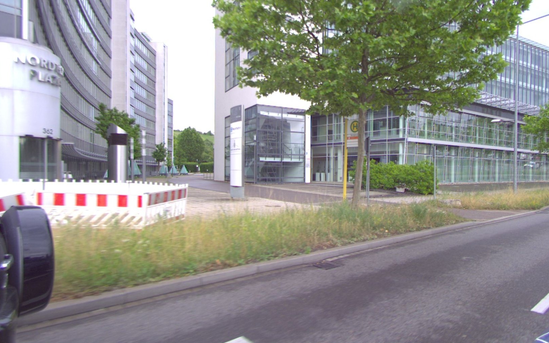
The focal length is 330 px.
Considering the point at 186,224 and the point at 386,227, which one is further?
the point at 386,227

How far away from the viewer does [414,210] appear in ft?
32.9

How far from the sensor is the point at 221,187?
27724 mm

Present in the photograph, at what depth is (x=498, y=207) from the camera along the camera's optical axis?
16010mm

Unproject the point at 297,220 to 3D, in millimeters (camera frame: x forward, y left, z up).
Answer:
(8250, -584, -1151)

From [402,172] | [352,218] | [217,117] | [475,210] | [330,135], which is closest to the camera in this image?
[352,218]

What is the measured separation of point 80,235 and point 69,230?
0.41m

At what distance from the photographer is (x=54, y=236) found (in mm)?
5257

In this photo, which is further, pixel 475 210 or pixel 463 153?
pixel 463 153

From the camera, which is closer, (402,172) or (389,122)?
(402,172)

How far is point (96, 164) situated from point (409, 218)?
53.2m

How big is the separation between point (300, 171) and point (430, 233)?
91.0 ft

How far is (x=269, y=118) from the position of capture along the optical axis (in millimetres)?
40757

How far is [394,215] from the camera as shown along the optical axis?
29.4 feet

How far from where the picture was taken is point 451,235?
28.6 feet

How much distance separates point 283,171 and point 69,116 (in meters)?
24.4

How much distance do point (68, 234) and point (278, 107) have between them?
113 ft

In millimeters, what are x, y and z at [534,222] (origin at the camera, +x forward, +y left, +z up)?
(11314, -8869, -1677)

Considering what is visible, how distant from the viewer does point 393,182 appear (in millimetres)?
25670

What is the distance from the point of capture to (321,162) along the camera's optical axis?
44303 mm

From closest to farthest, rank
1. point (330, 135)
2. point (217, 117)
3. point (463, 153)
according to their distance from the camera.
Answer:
point (463, 153) → point (330, 135) → point (217, 117)

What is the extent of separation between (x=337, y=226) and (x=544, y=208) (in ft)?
47.3

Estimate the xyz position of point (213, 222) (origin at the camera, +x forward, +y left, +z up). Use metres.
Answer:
(6.42, 1.16, -0.94)
